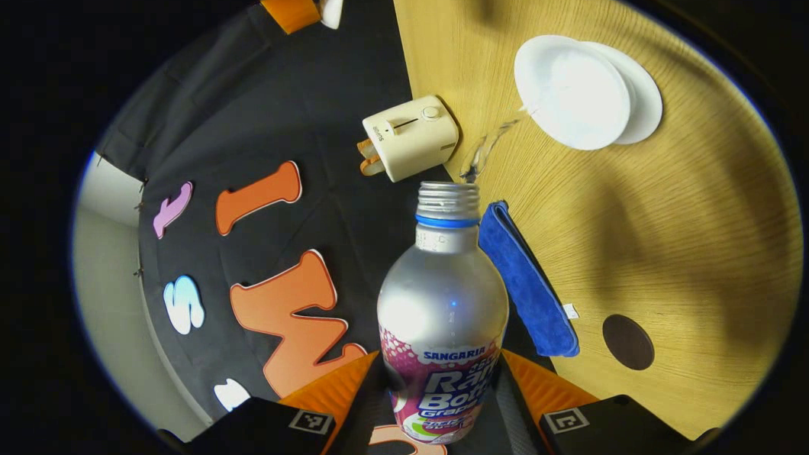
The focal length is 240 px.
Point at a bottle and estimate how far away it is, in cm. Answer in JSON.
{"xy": [442, 303], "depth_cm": 8.6}
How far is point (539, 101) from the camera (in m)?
0.12
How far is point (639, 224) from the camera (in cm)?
14.4
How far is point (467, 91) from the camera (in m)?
0.28
